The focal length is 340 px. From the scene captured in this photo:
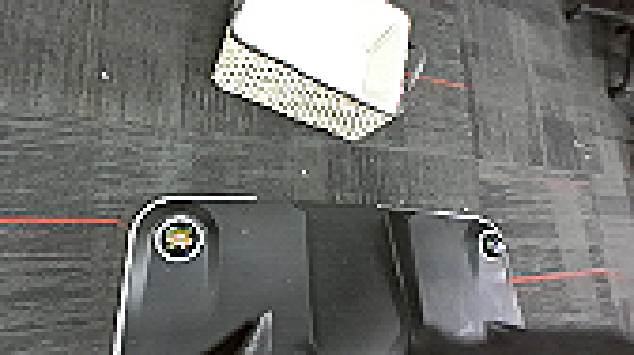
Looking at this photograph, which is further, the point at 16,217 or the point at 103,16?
the point at 103,16

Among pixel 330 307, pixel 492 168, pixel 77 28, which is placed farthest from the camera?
pixel 492 168

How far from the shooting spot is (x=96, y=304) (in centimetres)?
59.0

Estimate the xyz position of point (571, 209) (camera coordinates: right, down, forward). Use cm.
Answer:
(95.3, 8.4, 123.7)

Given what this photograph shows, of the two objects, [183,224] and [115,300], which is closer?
[183,224]

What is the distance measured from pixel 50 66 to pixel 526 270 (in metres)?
1.342

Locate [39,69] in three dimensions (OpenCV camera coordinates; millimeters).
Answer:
(-499, -214, 615)

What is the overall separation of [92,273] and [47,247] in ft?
0.276

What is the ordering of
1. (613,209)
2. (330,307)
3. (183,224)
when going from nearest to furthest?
(183,224)
(330,307)
(613,209)

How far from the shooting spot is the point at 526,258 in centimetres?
108.3

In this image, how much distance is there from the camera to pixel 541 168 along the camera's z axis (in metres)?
1.206

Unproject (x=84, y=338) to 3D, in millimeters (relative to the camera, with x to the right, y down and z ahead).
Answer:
(-388, 258, 574)

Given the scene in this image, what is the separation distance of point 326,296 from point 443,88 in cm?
83.3

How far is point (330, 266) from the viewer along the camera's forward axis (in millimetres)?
536

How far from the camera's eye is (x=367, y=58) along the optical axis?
92.6 centimetres

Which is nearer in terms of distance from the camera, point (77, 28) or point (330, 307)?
point (330, 307)

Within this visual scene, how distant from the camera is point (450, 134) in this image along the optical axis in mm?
1048

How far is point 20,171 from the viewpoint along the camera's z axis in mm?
577

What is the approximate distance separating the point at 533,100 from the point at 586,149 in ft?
1.107

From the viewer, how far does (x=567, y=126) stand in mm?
1331

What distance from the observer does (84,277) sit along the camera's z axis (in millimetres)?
590

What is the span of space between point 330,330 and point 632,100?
1862 mm

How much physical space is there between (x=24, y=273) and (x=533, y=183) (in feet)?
4.597
